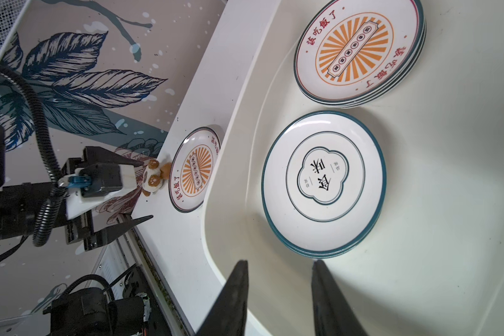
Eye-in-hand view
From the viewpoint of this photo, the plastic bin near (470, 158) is 21.9 cm away.
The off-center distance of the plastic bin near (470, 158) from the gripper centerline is 19.9 cm to the right.
